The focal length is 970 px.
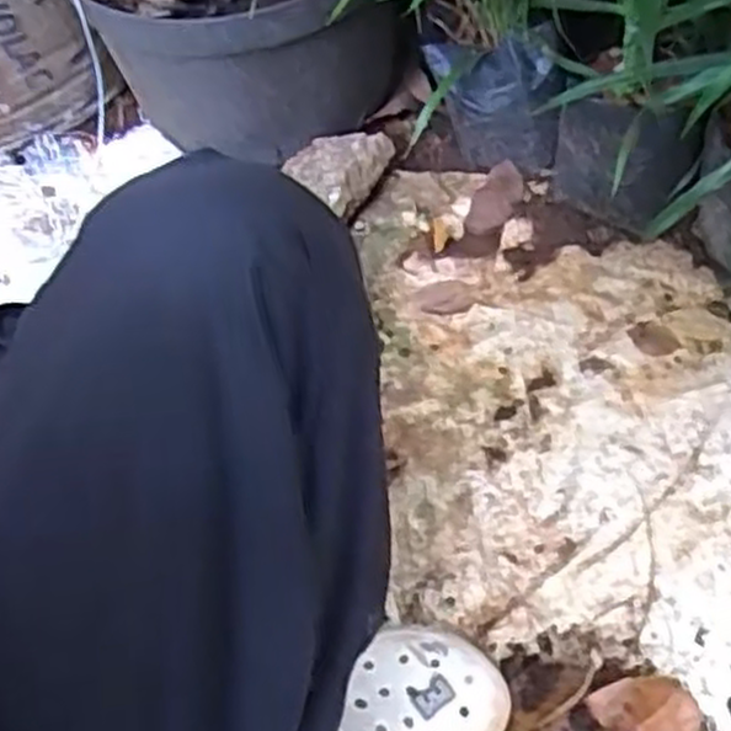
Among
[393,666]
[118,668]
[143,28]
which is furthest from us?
[143,28]

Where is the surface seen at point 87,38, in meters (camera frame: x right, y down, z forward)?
(-0.265, -0.312, 0.909)

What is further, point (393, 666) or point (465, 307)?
point (465, 307)

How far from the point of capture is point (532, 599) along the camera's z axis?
0.716m

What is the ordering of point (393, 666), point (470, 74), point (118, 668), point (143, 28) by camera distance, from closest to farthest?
point (118, 668)
point (393, 666)
point (143, 28)
point (470, 74)

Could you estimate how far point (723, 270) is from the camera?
82.9cm

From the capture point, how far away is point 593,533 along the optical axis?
0.736 metres

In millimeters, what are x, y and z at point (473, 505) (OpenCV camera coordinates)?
(83, 104, 756)

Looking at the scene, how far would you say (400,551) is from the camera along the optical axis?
0.743 metres

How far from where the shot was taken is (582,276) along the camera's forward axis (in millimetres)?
851

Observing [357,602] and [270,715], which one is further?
[357,602]

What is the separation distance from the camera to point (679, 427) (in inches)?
29.98

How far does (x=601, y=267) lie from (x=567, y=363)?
105 mm

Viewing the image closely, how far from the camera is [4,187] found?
96.8 cm

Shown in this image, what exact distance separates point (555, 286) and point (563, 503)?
0.201 metres

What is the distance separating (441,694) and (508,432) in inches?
8.31

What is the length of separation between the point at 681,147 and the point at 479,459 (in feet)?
1.006

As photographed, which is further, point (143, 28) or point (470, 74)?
point (470, 74)

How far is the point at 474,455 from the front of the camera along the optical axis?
77.5 centimetres

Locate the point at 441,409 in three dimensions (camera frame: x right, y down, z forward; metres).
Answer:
(0.062, 0.033, 0.794)

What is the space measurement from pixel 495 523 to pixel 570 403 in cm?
11.6

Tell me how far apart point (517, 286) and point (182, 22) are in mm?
363

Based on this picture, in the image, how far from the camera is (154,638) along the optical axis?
1.300 ft
